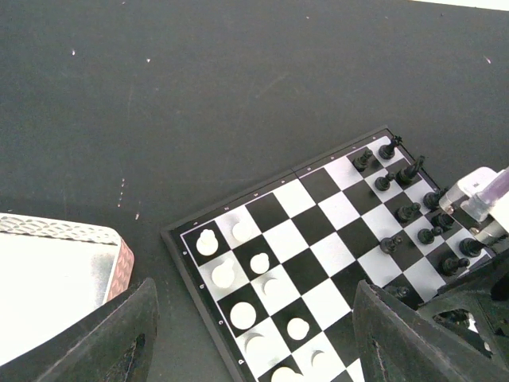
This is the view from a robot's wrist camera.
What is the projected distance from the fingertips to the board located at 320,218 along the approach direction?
7.3 inches

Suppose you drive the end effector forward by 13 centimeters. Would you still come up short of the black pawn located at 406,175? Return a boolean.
true

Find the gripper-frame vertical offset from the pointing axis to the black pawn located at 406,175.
2.1 inches down

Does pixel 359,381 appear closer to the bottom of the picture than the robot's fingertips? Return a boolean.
true

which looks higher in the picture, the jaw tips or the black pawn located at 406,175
the black pawn located at 406,175

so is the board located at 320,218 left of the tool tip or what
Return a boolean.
false

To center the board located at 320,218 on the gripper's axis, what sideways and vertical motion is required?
2.3 inches right; 3.1 inches down

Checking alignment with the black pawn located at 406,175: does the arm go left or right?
right

